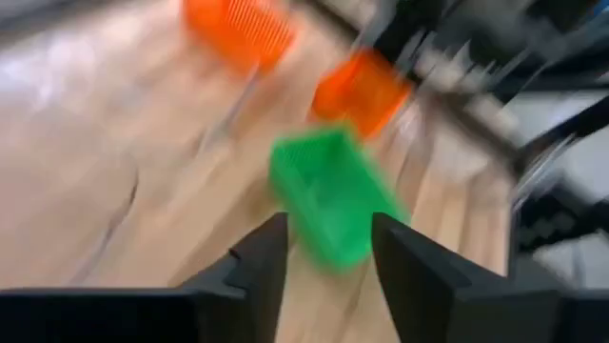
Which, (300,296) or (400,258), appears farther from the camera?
(300,296)

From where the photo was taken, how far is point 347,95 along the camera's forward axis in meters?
0.513

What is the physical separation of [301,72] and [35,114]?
1.207 ft

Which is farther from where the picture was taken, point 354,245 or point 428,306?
point 354,245

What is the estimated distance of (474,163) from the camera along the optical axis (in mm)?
621

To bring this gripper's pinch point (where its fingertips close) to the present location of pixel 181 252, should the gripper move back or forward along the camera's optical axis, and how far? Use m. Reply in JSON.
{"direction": "forward", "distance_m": 0.211}

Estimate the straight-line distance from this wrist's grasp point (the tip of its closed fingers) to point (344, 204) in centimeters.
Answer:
32.5

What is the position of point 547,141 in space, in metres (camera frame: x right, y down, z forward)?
(0.487, -0.065, 0.614)

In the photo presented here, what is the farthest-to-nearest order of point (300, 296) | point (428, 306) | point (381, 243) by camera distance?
point (300, 296), point (381, 243), point (428, 306)

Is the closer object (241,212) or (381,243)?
(381,243)

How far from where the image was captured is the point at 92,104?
0.357 meters

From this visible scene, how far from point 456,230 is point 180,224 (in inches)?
16.62

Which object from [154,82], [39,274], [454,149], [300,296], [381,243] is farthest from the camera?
[454,149]

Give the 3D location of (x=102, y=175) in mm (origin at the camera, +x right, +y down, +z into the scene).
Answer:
(-217, 2, 325)

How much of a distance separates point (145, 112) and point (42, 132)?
103 mm

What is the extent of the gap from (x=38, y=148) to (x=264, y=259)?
36.2 centimetres

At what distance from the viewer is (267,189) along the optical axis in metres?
0.398

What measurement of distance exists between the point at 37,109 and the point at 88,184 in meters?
0.105

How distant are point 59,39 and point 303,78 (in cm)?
33.6

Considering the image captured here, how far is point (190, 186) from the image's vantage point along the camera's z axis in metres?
0.358

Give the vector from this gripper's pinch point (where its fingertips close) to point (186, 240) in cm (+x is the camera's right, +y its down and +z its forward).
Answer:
(-13.8, 5.2, 21.8)

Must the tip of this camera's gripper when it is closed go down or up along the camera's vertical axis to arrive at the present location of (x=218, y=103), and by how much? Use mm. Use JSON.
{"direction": "up", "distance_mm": 117}

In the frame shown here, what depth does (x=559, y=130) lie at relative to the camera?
0.599 m

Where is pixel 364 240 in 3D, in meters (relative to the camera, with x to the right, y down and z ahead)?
(0.075, 0.086, 0.397)

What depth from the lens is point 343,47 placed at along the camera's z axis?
0.630 meters

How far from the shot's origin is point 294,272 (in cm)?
35.8

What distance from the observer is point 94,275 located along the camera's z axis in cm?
28.1
